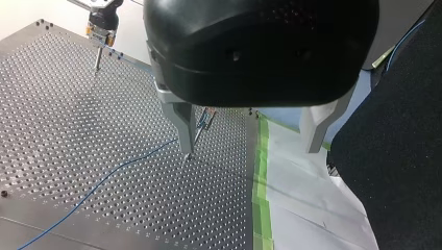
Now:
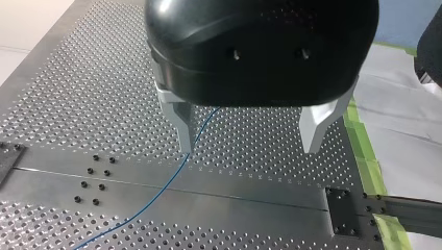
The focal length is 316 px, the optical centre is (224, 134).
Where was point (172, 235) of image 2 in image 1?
out of view
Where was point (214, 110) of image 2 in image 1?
[131, 163]
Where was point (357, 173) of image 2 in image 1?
[251, 248]
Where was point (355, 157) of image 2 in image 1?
[254, 233]
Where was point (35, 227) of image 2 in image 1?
out of view
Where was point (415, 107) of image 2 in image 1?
[318, 196]
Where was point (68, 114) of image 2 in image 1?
out of view
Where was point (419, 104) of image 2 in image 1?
[323, 194]
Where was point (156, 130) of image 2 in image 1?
[64, 171]
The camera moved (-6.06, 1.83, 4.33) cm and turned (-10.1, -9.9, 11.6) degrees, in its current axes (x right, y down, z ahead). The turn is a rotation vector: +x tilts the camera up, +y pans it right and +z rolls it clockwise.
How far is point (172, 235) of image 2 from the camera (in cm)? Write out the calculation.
In image 1: out of view, so can't triangulate
Depth ≈ 52.0 cm
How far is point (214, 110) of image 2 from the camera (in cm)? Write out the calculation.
In image 1: (131, 163)
Lens distortion: small
With the camera's turn undone = (131, 163) rotated by (10.1, 9.9, -11.6) degrees = (190, 119)
Parallax in x = 190 − 214 = -24 px
Pixels from centre = 190 − 224 = -34 px
Depth = (focal length × move right − pixels from centre × move ahead) / parallax = (316 × (-6.06) − (-34) × 4.33) / (-24) = (-1914.96 − (-147.22)) / (-24) = -1767.74 / (-24) = 73.7 cm
